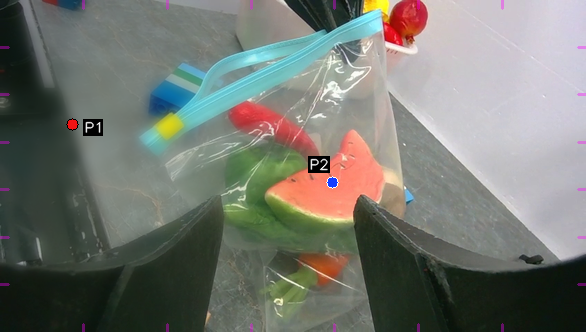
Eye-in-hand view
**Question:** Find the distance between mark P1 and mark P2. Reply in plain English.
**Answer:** Somewhere around 11.5 inches.

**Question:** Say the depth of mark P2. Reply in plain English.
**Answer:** Depth: 9.6 inches.

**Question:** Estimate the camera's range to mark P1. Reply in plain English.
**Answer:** It's about 12.8 inches away.

